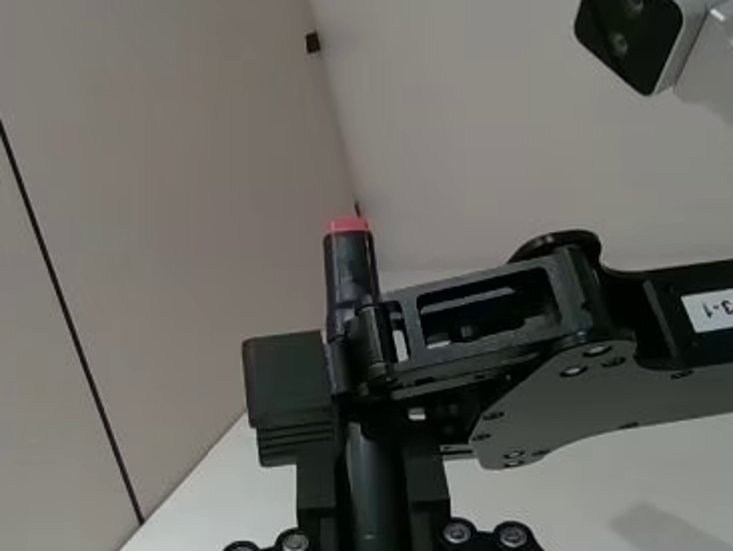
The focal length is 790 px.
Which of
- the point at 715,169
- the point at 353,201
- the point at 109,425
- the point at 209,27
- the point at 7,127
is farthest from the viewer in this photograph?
the point at 353,201

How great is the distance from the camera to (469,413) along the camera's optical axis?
185 mm

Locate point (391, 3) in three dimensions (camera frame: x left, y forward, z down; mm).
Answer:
(-23, 696, -246)

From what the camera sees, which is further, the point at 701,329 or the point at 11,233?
the point at 11,233

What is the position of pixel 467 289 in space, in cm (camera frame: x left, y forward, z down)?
(-2.0, 15.7, 0.3)

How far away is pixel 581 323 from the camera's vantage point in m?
0.157

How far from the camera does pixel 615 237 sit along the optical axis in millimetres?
711

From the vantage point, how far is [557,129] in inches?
27.11

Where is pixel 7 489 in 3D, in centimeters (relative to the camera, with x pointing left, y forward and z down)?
(19.3, 42.6, 11.5)

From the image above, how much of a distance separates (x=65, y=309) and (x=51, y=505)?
4.37 inches

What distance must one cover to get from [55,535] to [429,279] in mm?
441

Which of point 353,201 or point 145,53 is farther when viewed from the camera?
point 353,201

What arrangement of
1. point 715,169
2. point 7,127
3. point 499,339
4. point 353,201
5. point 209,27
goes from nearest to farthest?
point 499,339 → point 7,127 → point 209,27 → point 715,169 → point 353,201

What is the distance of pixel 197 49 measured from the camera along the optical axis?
57.6cm

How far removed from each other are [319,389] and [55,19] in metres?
0.377

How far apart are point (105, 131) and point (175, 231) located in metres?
0.092

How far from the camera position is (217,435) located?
0.596 meters

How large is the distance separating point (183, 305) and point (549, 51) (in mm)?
371

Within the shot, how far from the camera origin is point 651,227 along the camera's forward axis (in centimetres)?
69.5

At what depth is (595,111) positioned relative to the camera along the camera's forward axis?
0.670m

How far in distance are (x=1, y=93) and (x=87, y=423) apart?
20.0cm

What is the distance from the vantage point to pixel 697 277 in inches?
7.51

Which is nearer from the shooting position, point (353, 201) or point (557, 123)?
point (557, 123)
